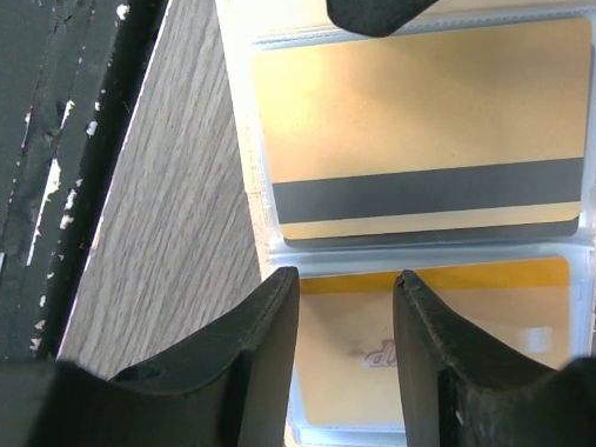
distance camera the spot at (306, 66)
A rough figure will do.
0.14 m
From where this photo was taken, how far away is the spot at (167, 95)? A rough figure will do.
0.15 m
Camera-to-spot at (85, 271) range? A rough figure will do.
0.18 m
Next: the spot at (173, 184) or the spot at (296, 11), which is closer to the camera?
The spot at (296, 11)
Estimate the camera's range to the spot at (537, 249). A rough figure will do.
0.14 m
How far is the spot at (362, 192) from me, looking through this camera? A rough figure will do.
0.14 m
